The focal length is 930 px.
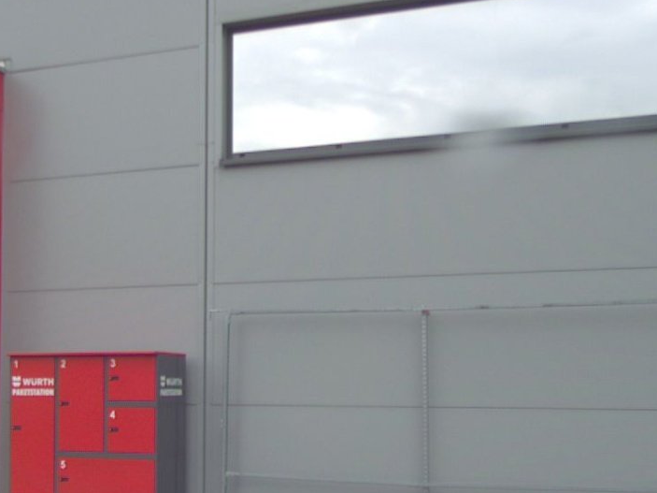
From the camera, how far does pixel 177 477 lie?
751 cm

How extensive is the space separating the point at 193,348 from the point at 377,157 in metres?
2.13

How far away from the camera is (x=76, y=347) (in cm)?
806

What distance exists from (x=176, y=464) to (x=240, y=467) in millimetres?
539

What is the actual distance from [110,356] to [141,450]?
2.48ft

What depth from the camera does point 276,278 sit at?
7651mm

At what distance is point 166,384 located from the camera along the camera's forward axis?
7.38 metres

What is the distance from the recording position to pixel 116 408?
7172mm

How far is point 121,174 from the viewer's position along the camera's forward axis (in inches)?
321

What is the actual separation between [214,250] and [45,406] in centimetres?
189

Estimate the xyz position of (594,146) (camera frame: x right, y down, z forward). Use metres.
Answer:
(1.91, -0.68, 7.14)

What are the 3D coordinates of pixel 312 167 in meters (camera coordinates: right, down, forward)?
(-0.14, -0.60, 7.69)

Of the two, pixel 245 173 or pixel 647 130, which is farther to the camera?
pixel 245 173

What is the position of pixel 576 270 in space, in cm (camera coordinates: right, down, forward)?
(179, 19, 707)

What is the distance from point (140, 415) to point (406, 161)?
2832 mm

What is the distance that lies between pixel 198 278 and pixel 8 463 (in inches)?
96.5

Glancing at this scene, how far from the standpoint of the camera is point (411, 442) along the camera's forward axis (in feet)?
23.5

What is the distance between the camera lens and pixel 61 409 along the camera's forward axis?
729 cm

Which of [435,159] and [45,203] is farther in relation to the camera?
[45,203]

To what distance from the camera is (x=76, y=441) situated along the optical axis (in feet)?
23.7

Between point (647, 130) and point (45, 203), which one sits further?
point (45, 203)
